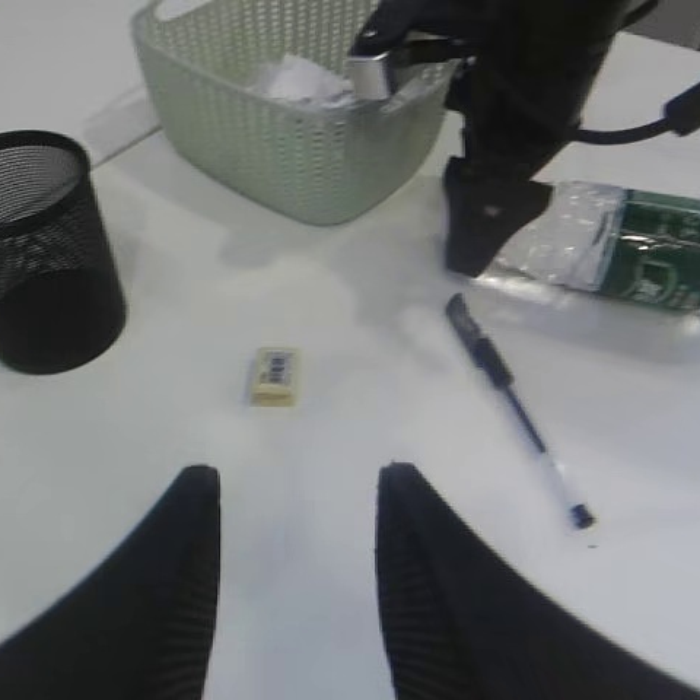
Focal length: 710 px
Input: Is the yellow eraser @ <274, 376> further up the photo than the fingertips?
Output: yes
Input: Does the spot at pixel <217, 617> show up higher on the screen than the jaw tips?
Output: no
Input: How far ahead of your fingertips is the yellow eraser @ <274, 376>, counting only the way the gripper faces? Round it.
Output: 0.24 meters
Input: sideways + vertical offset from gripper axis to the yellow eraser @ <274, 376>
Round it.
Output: 0.01 meters to the left and 0.09 meters down
